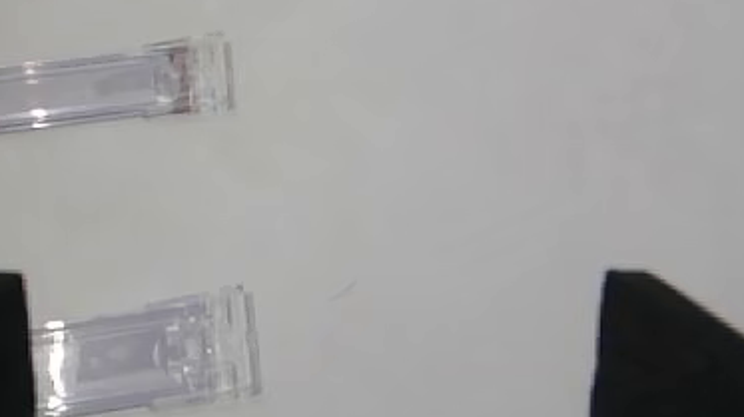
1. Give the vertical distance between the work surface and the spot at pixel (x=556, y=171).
0.000m.
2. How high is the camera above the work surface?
0.320m.
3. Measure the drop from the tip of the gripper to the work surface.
0.207m.
